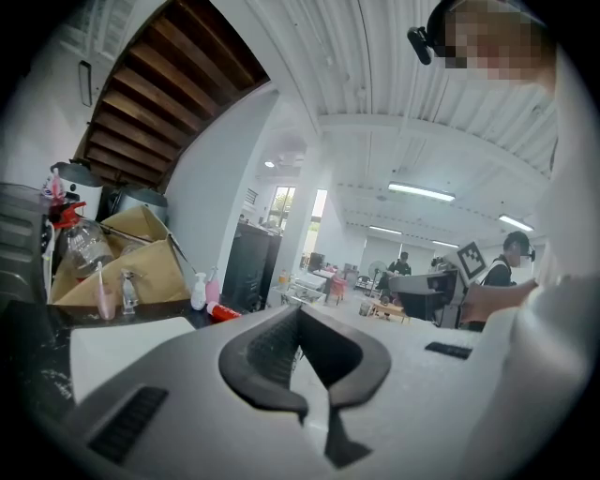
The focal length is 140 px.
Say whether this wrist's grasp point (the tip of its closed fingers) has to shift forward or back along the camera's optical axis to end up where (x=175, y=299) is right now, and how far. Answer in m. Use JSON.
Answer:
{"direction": "forward", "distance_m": 0.402}

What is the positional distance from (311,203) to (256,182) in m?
2.899

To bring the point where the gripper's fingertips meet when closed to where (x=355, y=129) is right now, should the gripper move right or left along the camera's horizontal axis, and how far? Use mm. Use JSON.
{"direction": "right", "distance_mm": 691}

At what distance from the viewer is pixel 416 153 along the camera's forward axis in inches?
61.76

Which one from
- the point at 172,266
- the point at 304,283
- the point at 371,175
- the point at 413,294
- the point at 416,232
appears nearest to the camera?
the point at 413,294

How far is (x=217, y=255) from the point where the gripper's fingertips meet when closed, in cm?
106.6

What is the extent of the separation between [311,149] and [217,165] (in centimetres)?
134.9

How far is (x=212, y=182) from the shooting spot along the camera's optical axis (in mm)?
1165

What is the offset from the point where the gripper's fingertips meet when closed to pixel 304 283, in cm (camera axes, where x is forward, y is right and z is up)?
(175.5, 6.8, -58.9)

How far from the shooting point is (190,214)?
4.053 ft

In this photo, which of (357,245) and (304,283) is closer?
(304,283)

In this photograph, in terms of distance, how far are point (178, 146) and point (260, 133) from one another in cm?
131.4

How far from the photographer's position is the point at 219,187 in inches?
43.32

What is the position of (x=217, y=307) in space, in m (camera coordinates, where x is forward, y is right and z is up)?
(0.526, -0.353, -0.306)

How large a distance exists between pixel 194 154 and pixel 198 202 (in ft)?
3.186

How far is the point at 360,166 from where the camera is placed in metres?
2.426

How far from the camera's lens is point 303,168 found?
1880mm

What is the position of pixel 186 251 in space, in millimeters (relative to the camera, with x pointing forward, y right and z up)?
(1172, -1105, -150)

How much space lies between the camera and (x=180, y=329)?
37.0 cm

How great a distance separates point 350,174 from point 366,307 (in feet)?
10.209

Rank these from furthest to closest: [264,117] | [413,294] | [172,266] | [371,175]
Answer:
[371,175] → [264,117] → [172,266] → [413,294]

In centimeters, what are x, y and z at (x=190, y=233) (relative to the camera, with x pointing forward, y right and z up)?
(117.8, -104.5, 2.5)

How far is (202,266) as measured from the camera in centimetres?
102.4

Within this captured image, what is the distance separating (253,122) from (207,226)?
1075 mm

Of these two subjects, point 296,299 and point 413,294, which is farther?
point 296,299

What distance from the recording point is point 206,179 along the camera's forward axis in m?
1.221
